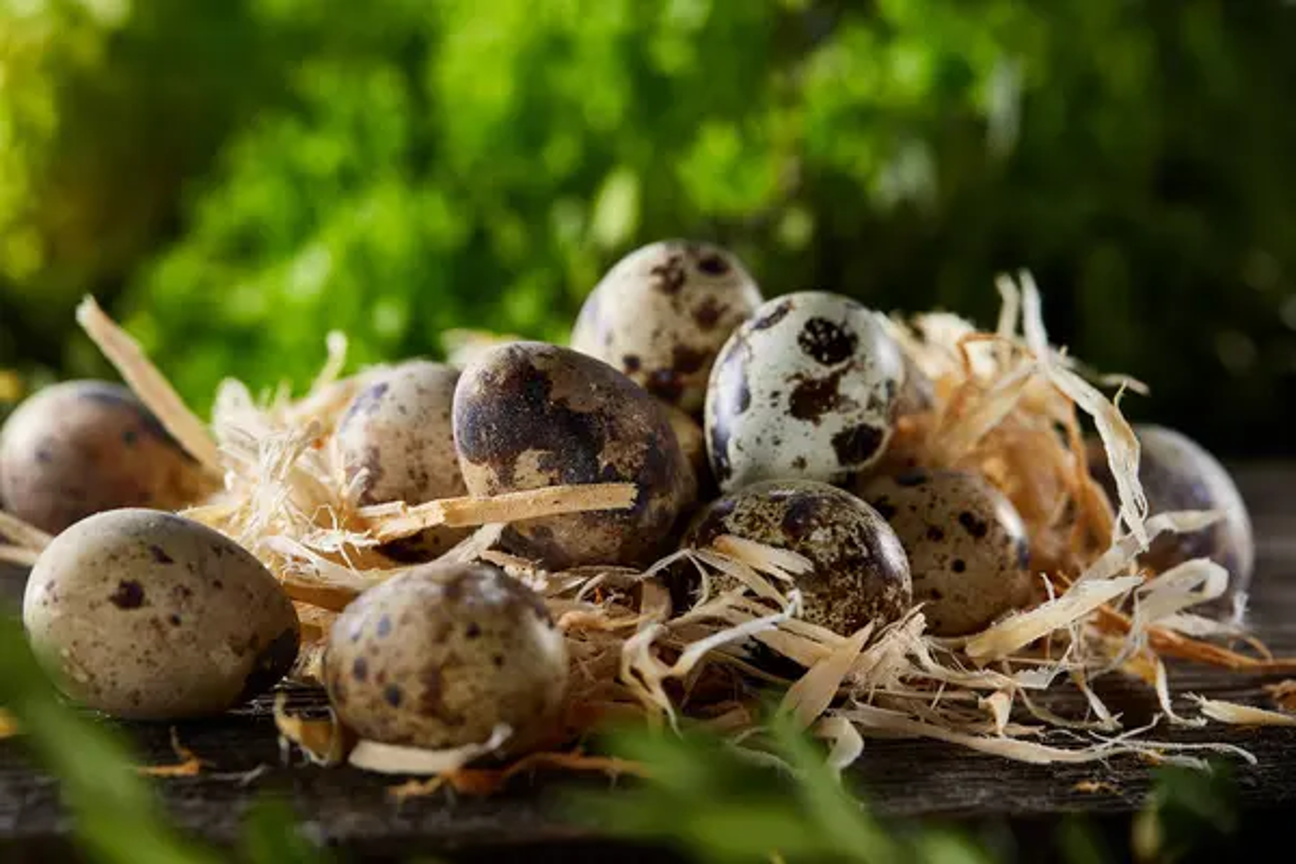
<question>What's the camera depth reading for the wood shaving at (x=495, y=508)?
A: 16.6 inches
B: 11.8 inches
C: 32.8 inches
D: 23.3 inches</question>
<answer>B: 11.8 inches</answer>
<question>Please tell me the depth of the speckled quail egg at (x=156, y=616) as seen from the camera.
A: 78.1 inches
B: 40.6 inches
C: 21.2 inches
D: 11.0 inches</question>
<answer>D: 11.0 inches</answer>
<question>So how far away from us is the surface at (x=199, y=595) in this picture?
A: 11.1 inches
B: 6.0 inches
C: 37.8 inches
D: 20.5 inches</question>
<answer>A: 11.1 inches</answer>
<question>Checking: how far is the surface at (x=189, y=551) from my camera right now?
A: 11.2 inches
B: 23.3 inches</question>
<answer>A: 11.2 inches</answer>
